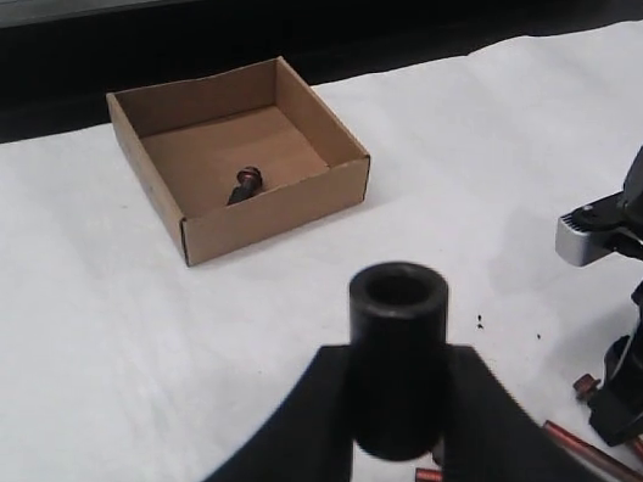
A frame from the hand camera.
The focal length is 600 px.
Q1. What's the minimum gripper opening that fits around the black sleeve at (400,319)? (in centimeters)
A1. 1.7

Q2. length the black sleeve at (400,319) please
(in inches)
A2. 1.4

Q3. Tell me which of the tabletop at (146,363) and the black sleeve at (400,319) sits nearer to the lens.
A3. black sleeve

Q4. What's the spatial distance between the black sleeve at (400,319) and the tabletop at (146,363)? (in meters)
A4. 0.322

